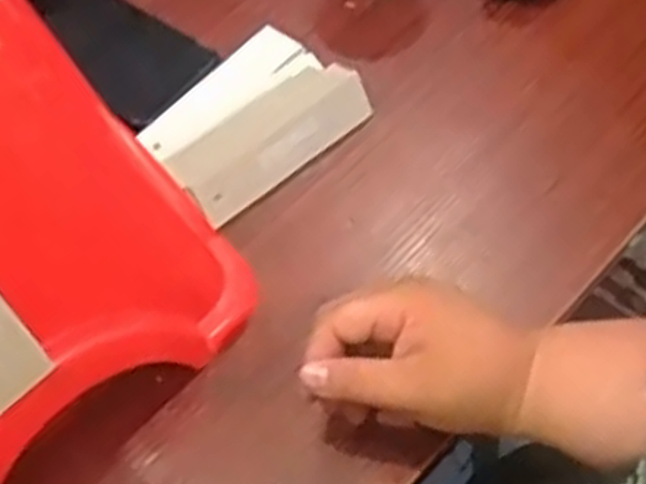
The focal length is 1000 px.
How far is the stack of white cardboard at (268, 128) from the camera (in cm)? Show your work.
Edge pixels: (194, 199), (350, 68)
Physical span ≈ 12.5 cm
Span in pixels = √((350 − 194)² + (199 − 68)²) = 204 px
Depth = focal length × physical span ÷ span in pixels = 1000 × 12.5 ÷ 204 = 61.3 cm
